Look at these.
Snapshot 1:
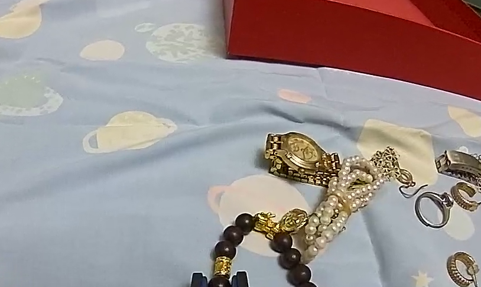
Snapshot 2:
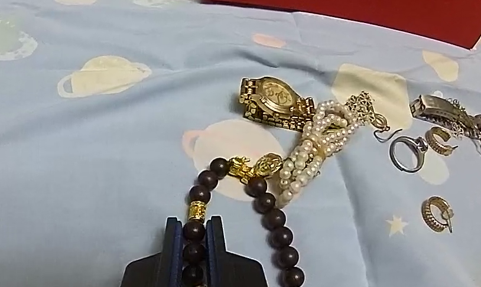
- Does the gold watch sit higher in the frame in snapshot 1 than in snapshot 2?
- No
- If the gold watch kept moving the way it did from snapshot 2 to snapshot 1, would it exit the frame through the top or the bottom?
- The bottom
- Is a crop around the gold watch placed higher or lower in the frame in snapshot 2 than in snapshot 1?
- Higher
